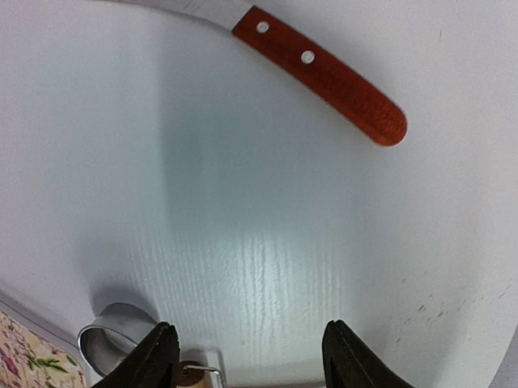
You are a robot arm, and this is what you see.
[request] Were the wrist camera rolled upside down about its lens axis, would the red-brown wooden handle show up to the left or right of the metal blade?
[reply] Left.
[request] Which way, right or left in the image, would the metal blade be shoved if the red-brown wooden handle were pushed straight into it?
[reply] Left.
